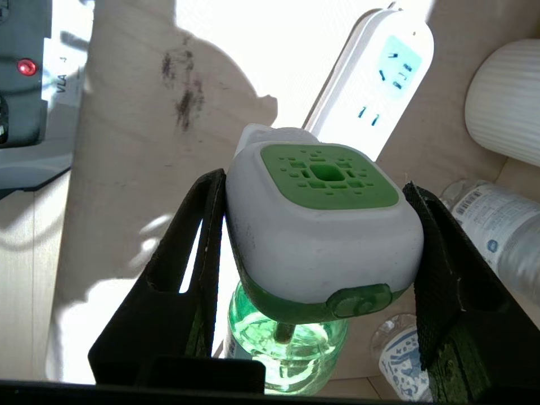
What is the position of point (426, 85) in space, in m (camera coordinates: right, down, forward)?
(0.127, -0.094, 0.287)

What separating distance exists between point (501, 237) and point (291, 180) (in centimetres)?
24.9

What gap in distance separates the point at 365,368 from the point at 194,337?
15.41 inches

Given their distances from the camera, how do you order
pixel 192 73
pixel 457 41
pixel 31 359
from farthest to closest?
pixel 31 359, pixel 457 41, pixel 192 73

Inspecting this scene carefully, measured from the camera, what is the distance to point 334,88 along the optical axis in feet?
0.806

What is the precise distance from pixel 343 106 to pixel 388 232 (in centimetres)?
16.6

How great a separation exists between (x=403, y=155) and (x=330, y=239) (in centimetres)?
25.0

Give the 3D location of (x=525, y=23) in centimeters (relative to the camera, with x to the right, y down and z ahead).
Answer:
(21.5, -15.1, 29.4)

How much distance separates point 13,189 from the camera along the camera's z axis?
29.24 inches

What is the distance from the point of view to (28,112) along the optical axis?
0.689m

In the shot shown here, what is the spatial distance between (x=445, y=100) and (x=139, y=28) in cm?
24.0

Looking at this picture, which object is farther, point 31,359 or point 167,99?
point 31,359

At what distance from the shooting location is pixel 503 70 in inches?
10.75

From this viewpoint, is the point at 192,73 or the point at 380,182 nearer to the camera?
the point at 380,182

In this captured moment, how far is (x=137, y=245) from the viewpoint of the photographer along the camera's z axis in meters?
0.264

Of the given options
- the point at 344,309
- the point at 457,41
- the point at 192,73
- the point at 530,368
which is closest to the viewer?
the point at 530,368

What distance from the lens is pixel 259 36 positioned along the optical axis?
23.1cm

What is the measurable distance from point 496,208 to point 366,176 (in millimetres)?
242

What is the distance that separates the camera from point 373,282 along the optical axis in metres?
0.090

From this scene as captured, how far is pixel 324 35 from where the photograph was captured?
24.3cm

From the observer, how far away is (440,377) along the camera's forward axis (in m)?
0.085

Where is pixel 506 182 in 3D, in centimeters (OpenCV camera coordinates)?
(23.5, -2.0, 34.8)
